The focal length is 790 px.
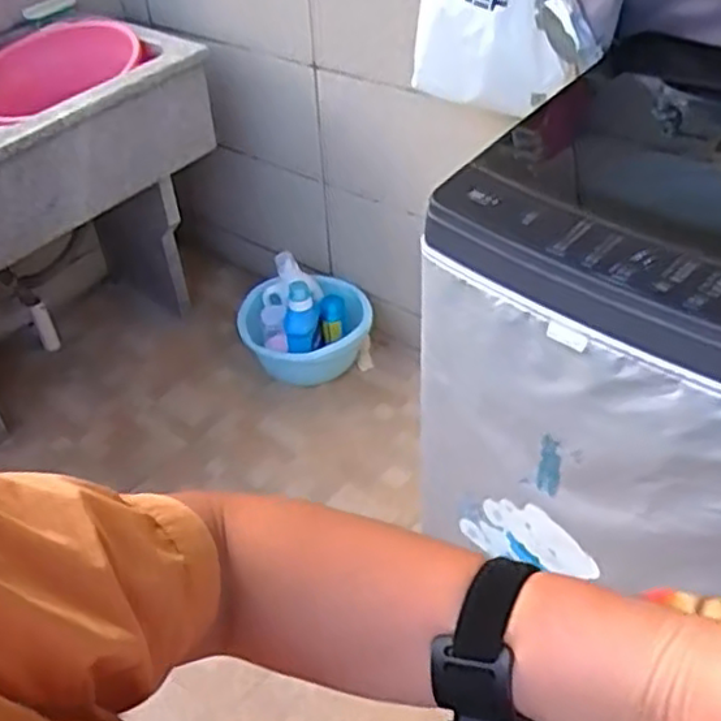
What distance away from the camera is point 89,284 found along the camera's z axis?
2.380 m

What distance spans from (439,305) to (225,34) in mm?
1272

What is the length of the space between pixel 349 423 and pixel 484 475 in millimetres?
878

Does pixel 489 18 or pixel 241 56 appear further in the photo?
pixel 241 56

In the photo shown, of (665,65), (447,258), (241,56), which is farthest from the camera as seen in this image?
(241,56)

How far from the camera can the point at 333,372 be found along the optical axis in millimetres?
2082

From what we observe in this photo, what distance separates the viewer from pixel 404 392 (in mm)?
2258

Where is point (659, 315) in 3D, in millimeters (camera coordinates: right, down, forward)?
(311, -45, 873)

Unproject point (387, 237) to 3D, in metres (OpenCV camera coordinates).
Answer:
(0.067, -0.325, 2.168)

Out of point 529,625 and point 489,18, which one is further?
point 489,18

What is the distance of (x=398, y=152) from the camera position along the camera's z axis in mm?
1950

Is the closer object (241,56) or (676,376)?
(676,376)

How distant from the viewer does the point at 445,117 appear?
1.790 m

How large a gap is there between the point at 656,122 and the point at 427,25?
1.489ft

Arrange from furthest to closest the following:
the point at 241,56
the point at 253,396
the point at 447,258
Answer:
the point at 253,396 > the point at 241,56 > the point at 447,258

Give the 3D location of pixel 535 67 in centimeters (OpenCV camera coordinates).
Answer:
(28.8, -48.7, 140.3)

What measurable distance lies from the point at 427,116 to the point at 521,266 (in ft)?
3.084

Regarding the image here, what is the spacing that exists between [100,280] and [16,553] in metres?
2.224

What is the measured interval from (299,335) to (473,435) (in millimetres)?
930

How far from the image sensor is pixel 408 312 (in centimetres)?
226.5

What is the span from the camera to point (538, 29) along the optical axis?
1355mm

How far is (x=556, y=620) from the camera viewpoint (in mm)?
325

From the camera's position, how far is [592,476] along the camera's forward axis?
3.473 ft
